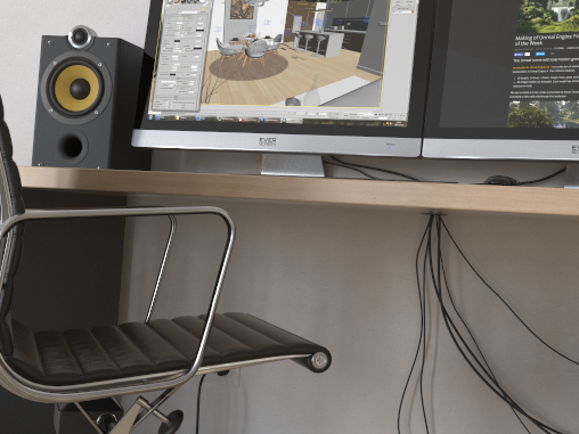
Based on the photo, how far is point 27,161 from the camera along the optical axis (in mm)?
2866

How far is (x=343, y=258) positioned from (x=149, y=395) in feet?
2.12

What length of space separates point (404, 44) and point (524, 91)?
31 centimetres

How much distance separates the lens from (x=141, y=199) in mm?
2672

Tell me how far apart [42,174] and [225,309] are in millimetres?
664

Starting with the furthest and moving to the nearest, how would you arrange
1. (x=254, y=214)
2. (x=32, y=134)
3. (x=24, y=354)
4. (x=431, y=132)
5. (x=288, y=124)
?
1. (x=32, y=134)
2. (x=254, y=214)
3. (x=288, y=124)
4. (x=431, y=132)
5. (x=24, y=354)

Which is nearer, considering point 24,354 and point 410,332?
point 24,354

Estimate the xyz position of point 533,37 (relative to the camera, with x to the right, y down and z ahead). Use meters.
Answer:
(0.50, -0.37, 2.03)

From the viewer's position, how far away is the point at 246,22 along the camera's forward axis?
7.72 feet

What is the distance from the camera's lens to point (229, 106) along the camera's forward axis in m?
2.34

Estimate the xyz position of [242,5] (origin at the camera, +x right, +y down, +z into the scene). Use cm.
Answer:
(-11, -49, 237)

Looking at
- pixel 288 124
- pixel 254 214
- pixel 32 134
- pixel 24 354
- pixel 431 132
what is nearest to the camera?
pixel 24 354

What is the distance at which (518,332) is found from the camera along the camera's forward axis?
7.10 feet

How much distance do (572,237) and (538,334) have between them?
0.22 meters

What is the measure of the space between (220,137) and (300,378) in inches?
23.7

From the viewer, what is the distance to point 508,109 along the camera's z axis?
2.04 m

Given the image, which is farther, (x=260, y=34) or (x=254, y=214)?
(x=254, y=214)

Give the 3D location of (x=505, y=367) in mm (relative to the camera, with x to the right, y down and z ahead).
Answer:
(469, 328, 2176)

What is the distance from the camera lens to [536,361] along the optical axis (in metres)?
2.14

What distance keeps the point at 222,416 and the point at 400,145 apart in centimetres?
84

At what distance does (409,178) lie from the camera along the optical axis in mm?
2267

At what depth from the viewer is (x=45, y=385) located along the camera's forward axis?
1520mm
